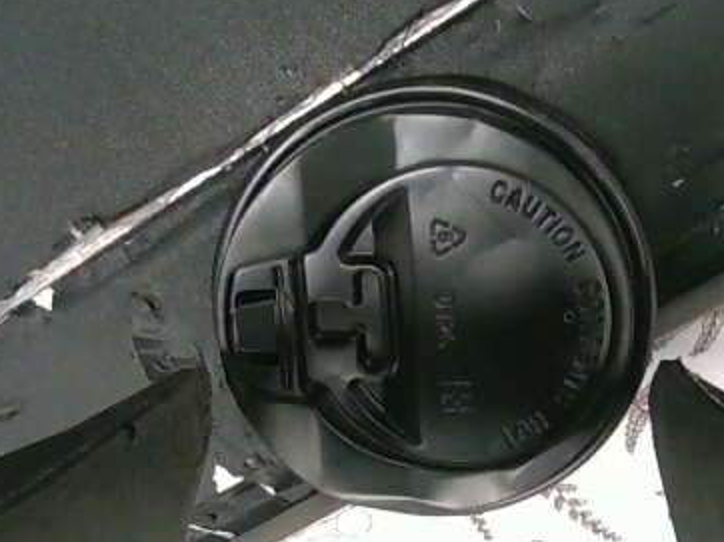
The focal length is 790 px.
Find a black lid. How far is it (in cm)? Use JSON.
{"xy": [439, 281], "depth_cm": 14.7}
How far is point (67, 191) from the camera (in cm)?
16.3
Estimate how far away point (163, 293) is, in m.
0.169
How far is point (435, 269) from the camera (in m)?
0.147
